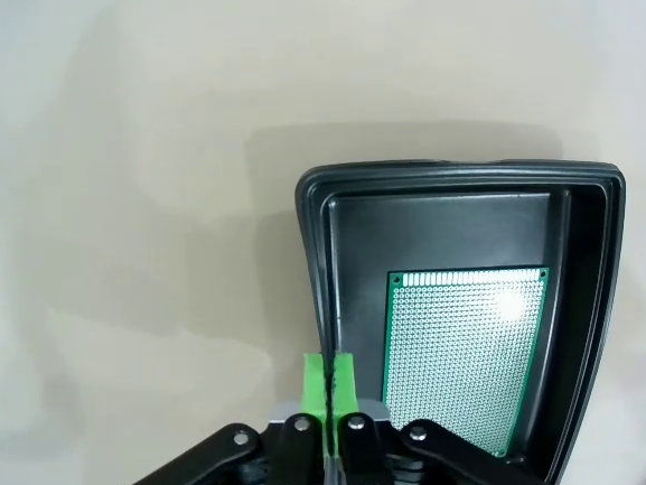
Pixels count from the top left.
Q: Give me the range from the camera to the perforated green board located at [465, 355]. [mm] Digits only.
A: 183
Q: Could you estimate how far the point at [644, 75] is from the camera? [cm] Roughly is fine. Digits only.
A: 16
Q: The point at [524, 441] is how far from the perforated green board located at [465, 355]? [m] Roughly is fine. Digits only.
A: 0.08
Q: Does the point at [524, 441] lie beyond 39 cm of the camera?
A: No
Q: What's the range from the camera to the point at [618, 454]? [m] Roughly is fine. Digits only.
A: 0.23
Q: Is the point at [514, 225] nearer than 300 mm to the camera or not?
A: Yes
